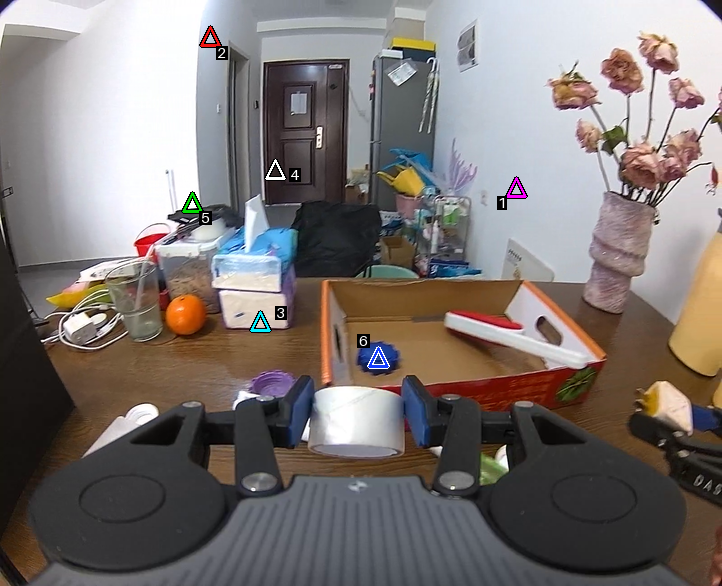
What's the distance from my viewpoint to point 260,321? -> That's 489 millimeters.
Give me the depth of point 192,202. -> About 2463 millimeters from the camera.
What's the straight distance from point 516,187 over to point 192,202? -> It comes to 2390 millimeters.
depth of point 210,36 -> Somewhere near 2011 millimeters.
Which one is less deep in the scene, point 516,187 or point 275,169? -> Point 516,187, by the look of it.
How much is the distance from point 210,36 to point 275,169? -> That's roughly 2486 millimeters.
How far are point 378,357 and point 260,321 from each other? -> 191 millimeters or so.
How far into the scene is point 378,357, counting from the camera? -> Depth: 415 millimeters.
